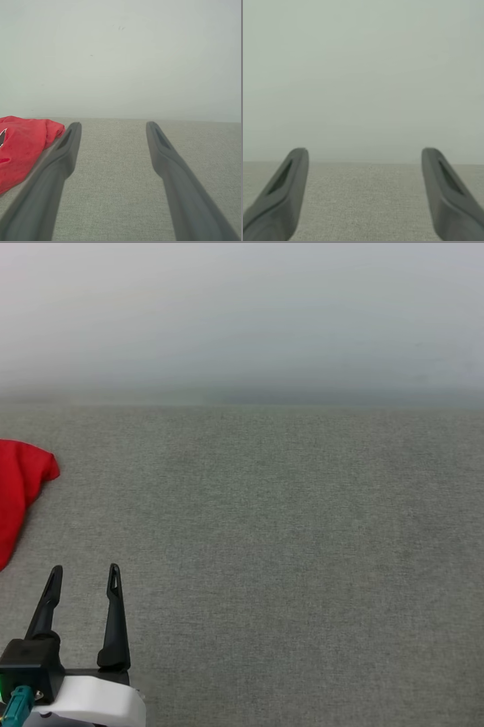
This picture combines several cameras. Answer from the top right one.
**Say the depth of the surface at <251, 99>.**
The surface at <251, 99> sits about 697 mm away.

**Between the surface at <338, 124> and the surface at <406, 238>, what's closest to the camera?**
Pretty sure it's the surface at <406, 238>.

**closer to camera: the surface at <262, 172> or the surface at <298, 131>?**
The closer one is the surface at <262, 172>.

**How far off is the surface at <431, 82> from the surface at <338, 124>?**
approx 234 mm

**camera to the surface at <250, 81> distance pls**
Roughly 683 mm from the viewpoint.

